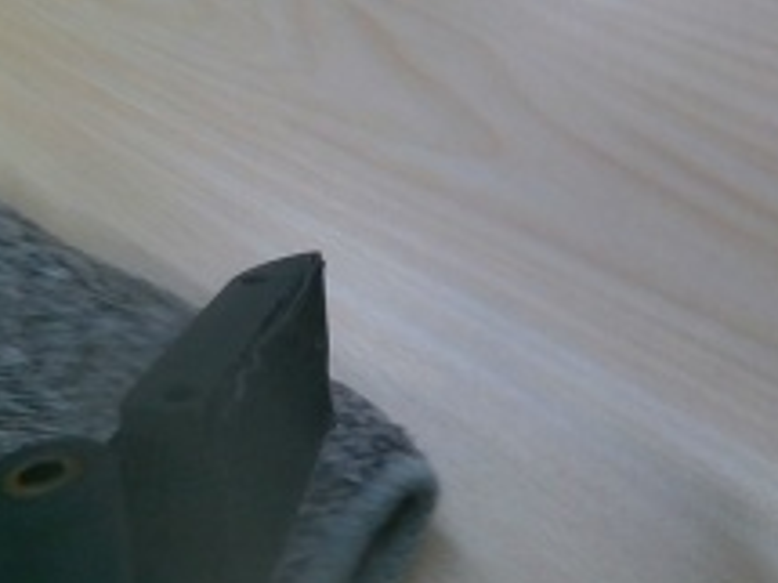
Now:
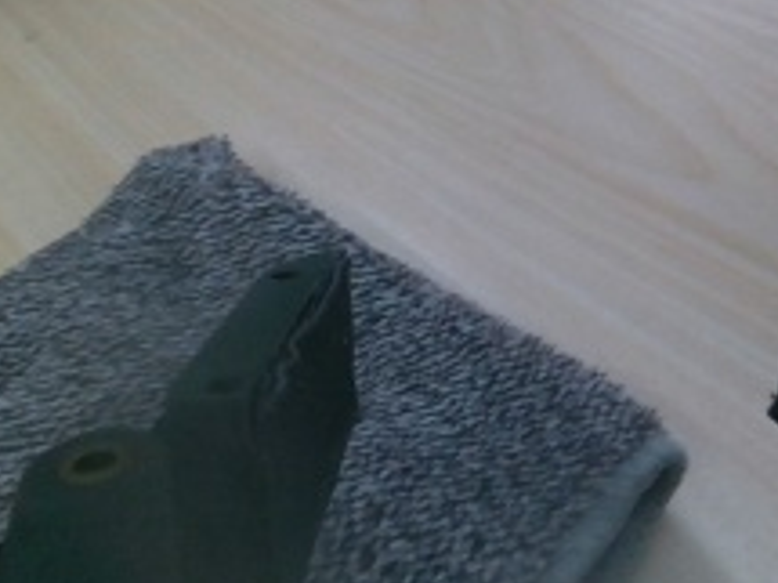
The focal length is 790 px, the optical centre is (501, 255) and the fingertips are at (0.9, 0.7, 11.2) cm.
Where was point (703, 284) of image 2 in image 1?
[490, 271]
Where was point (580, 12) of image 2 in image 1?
out of view
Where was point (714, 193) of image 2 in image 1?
[501, 167]
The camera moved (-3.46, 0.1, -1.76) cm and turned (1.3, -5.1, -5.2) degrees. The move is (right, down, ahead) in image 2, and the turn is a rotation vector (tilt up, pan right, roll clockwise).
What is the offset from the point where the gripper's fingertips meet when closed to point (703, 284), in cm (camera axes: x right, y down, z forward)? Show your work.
Match in image 1: (490, 271)
Lens distortion: small
With the camera's turn undone = (490, 271) rotated by (-1.3, 5.1, 5.2) degrees = (558, 291)
Shift in x = 558 - 703 = -145 px
Pixels from centre = 558 - 501 = 57 px
Depth = (focal length × move right - pixels from centre × move ahead) / shift = (790 × (-3.46) - 57 × (-1.76)) / (-145) = (-2733.4 - (-100.32)) / (-145) = -2633.08 / (-145) = 18.2 cm
Right of the camera = (x - centre x) × depth / focal length = (703 - 501) × 18.2 / 790 = 4.7 cm
Down from the camera = (y - centre y) × depth / focal length = (284 - 255) × 18.2 / 790 = 0.7 cm
From the fingertips = (right, down, depth) - fingertips = (4.7, 0.7, 18.2) - (0.9, 0.7, 11.2) = (3.8, 0.0, 7.0) cm
Between the fingers? no
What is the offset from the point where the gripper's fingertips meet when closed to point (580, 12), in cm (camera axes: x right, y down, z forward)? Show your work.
Match in image 1: out of view, so can't triangulate
Depth by eye ≈ 24.0 cm
Right of the camera = (x - centre x) × depth / focal length = (580 - 501) × 24.0 / 790 = 2.4 cm
Down from the camera = (y - centre y) × depth / focal length = (12 - 255) × 24.0 / 790 = -7.4 cm
From the fingertips = (right, down, depth) - fingertips = (2.4, -7.4, 24.0) - (0.9, 0.7, 11.2) = (1.5, -8.1, 12.8) cm
Between the fingers? no
